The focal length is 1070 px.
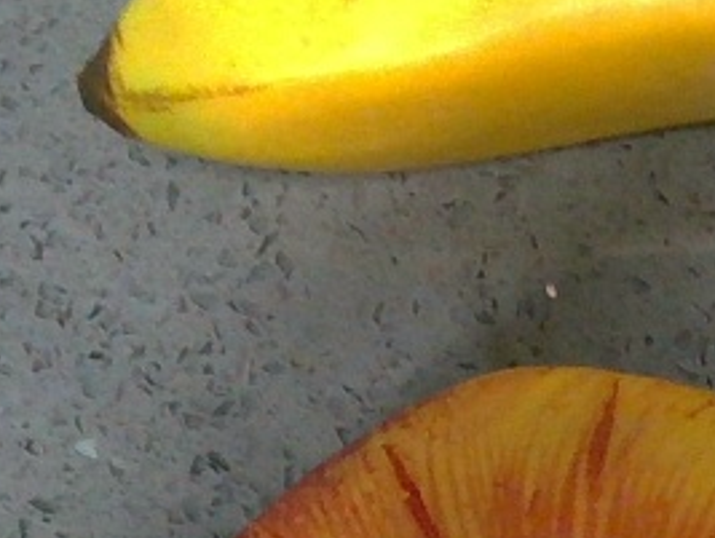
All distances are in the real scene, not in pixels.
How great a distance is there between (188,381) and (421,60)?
5.4 cm

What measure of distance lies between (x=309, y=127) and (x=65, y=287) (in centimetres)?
4.8

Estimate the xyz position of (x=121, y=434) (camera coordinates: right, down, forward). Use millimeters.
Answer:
(-30, 22, 140)

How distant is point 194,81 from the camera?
0.123 m

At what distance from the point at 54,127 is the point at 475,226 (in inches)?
2.51

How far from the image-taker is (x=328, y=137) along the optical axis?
12.4cm

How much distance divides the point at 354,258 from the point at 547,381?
7.2cm

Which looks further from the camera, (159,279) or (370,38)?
(159,279)

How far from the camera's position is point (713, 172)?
0.438 ft

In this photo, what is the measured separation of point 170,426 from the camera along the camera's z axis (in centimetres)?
13.9

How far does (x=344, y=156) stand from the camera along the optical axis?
12.8 cm

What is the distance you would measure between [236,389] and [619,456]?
80 millimetres

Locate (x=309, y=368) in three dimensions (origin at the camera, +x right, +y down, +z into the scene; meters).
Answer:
(-0.006, 0.013, 0.137)

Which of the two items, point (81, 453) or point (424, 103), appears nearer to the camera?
point (424, 103)

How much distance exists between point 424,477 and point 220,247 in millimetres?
85

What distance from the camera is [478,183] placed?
0.140 meters

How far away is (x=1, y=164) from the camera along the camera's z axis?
16.0 cm

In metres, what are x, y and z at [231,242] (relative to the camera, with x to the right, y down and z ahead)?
(-0.016, -0.003, 0.147)

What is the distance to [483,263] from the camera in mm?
136

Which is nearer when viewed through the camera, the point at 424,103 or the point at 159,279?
the point at 424,103

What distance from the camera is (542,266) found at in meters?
0.134
